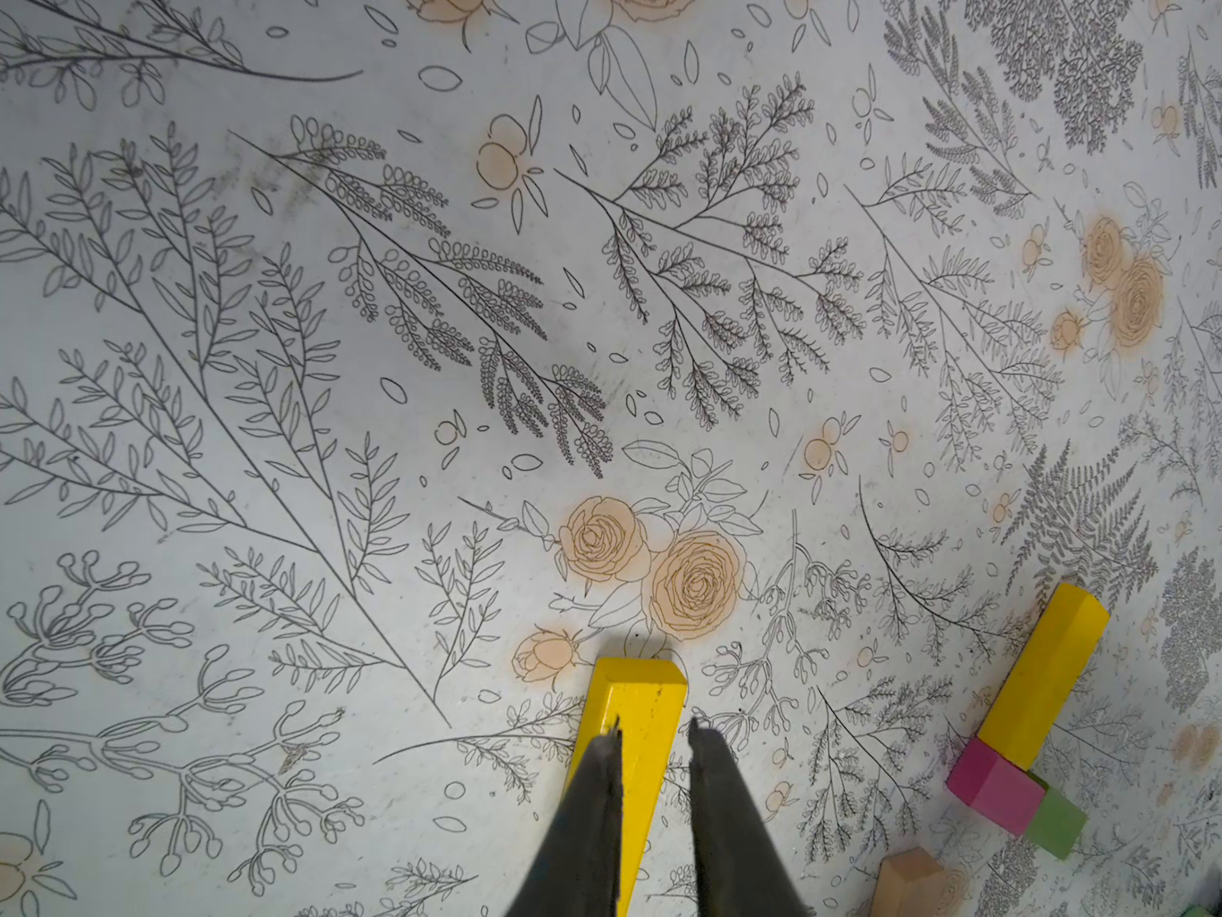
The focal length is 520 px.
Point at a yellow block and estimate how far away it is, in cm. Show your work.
Location: (1023, 714)
Edge pixels: (1002, 755), (1088, 592)
Apparent size = √((1088 − 1002)² + (755 − 592)²) = 184 px
Real size ≈ 9.0 cm
Depth = focal length × real size / apparent size = 520 × 9.0 / 184 = 25.4 cm
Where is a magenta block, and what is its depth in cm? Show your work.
Location: (987, 781)
Edge pixels: (978, 812), (1013, 764)
Apparent size = √((1013 − 978)² + (812 − 764)²) = 59 px
Real size ≈ 2.9 cm
Depth = focal length × real size / apparent size = 520 × 2.9 / 59 = 25.6 cm
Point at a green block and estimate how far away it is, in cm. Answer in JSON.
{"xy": [1058, 823], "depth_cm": 30.4}
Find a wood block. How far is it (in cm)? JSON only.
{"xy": [910, 873], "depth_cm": 26.6}
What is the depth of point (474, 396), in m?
0.145
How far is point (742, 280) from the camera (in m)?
0.170
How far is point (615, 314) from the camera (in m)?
0.156
